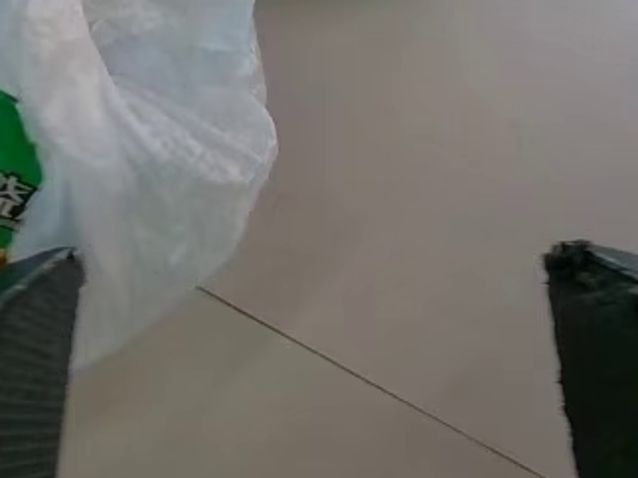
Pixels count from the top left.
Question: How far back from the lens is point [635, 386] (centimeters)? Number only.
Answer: 8

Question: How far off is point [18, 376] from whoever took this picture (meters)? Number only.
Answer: 0.07

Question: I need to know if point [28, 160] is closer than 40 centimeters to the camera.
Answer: yep

